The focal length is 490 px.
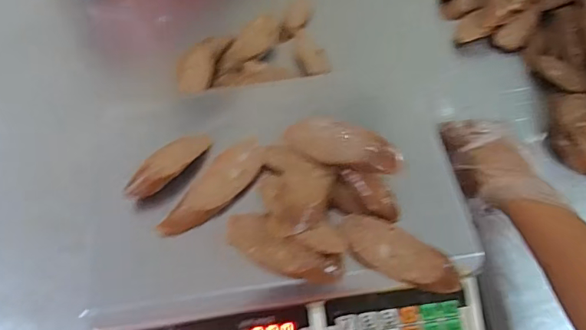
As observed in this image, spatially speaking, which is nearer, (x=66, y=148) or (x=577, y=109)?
(x=577, y=109)

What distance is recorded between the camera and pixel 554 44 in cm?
66.3

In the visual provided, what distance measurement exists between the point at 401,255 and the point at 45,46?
0.84 meters

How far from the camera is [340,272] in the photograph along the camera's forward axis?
15.63 inches

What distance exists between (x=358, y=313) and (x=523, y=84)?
0.43m

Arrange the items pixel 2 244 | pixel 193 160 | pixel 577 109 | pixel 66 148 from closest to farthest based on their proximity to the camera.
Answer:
pixel 193 160 → pixel 577 109 → pixel 2 244 → pixel 66 148

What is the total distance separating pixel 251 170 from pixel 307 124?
2.53 inches

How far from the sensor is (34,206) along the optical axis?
952 mm

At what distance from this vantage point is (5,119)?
2.981 feet

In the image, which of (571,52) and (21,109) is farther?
(21,109)

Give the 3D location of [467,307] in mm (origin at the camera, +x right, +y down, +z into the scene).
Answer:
(149, 121, 421)

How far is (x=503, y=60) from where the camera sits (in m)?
0.69

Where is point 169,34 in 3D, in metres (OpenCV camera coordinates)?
(-0.224, -0.236, 0.898)

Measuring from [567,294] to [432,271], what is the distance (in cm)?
11.5

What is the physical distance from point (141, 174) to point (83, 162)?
2.153ft

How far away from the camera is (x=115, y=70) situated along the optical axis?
88.7cm

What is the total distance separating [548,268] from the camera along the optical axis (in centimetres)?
41.6

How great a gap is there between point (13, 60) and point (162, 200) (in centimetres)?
63.0

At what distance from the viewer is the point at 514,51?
0.69 m

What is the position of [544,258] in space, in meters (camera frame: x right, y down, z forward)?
(0.214, 0.079, 0.420)

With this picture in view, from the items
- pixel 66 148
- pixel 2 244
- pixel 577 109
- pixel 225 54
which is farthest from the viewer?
pixel 66 148

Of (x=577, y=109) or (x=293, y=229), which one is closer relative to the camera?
(x=293, y=229)

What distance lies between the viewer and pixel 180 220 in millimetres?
422
